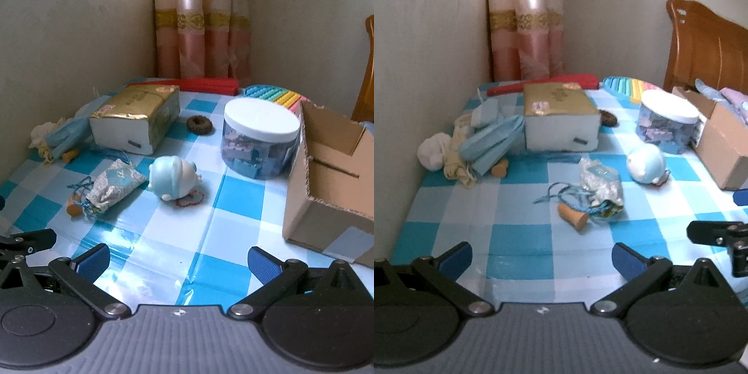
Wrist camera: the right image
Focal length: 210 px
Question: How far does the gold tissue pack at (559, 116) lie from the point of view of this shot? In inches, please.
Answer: The distance from the camera to the gold tissue pack at (559, 116) is 9.8 in.

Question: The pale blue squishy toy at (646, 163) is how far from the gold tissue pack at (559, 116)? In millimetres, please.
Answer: distance from the gold tissue pack at (559, 116) to the pale blue squishy toy at (646, 163) is roughly 114 mm

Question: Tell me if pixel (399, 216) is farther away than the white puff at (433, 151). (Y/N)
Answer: N

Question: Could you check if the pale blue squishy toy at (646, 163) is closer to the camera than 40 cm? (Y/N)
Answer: Y

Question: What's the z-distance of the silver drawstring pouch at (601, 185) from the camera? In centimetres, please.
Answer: The z-distance from the camera to the silver drawstring pouch at (601, 185) is 21.0 cm.

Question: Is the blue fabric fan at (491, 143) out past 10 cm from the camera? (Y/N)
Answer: Y

